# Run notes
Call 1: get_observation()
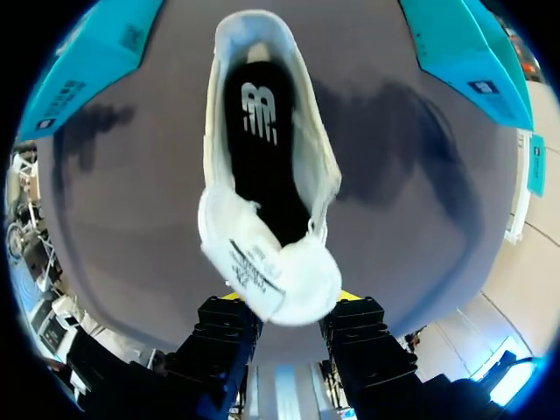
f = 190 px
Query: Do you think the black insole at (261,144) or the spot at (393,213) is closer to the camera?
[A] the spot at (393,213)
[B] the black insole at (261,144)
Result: B
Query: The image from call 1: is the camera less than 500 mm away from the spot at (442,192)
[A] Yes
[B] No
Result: A
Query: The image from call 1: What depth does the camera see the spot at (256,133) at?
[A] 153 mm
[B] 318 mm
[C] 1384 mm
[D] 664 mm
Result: A
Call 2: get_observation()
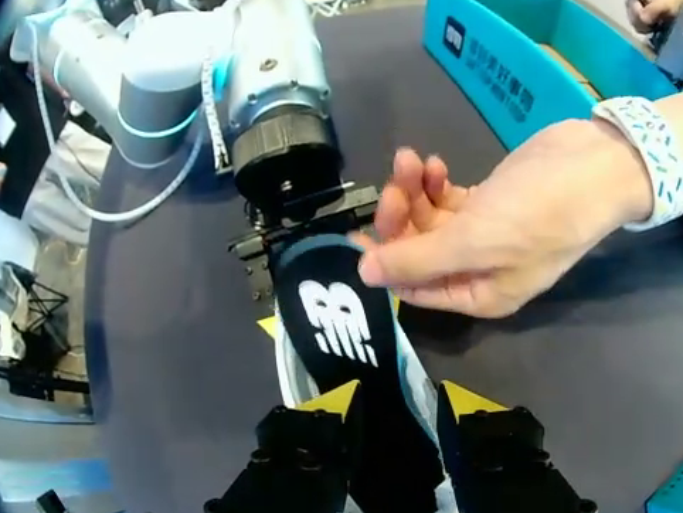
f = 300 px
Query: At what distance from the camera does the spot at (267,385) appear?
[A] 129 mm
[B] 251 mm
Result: B
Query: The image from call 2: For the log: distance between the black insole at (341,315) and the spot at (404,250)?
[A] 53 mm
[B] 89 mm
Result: A
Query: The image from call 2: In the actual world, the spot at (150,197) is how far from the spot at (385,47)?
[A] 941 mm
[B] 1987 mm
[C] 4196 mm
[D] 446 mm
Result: D
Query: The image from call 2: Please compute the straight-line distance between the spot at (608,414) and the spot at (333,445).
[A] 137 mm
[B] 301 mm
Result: B
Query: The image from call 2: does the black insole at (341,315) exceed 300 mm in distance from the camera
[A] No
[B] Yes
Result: A
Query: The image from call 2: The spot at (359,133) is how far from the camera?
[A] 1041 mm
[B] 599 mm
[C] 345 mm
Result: C
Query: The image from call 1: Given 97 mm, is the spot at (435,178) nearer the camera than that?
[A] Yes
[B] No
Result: B
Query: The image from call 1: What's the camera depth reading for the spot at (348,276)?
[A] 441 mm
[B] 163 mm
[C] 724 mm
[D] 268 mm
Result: D
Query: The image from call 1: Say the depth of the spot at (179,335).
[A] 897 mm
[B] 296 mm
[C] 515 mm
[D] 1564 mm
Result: B
